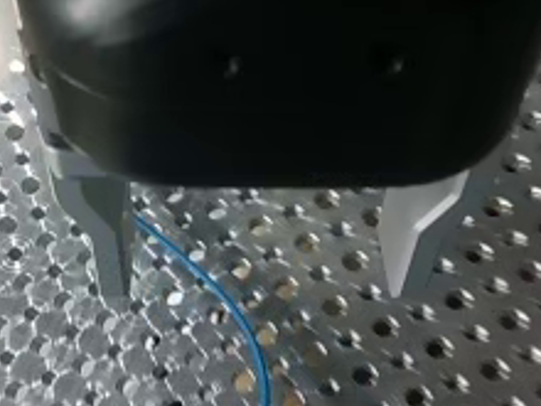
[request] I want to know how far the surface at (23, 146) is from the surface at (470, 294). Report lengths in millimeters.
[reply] Around 197 mm, point to point.
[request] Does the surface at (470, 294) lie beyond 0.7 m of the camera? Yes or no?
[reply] No.
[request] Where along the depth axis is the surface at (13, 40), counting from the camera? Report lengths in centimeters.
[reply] Around 34.7 cm.
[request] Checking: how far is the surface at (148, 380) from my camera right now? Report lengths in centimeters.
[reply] Around 28.1 cm.
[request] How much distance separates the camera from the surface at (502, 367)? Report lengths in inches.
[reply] Approximately 10.7 in.
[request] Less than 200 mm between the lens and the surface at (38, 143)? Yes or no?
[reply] No.
